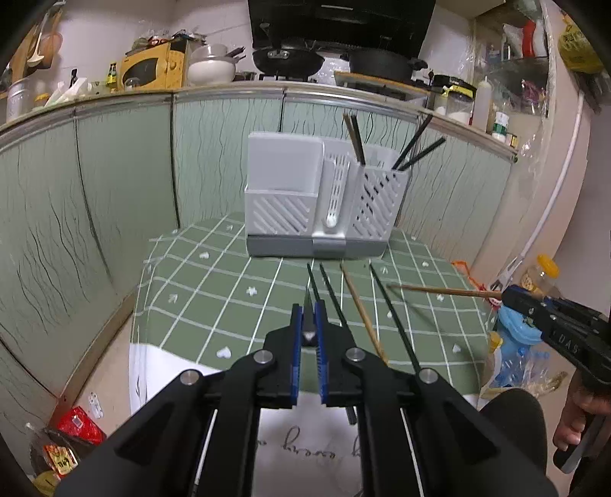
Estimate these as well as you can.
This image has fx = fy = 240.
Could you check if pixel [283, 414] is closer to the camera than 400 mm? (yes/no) Yes
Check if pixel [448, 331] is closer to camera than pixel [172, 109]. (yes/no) Yes
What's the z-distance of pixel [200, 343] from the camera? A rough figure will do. 227 mm
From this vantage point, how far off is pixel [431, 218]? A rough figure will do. 774 mm
